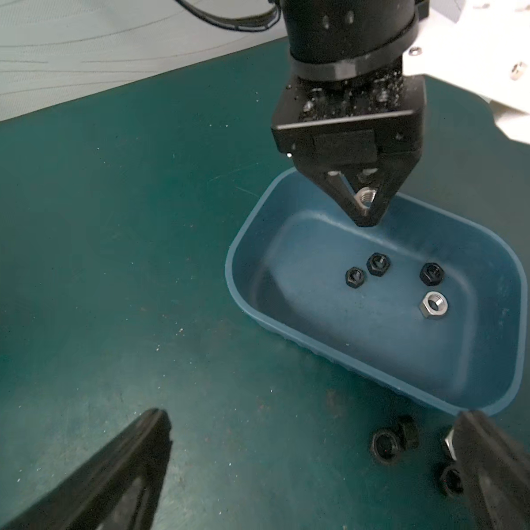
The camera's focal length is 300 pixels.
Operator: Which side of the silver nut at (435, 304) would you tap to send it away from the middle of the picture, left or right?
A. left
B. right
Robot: A.
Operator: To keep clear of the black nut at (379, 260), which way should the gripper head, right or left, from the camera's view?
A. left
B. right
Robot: A.
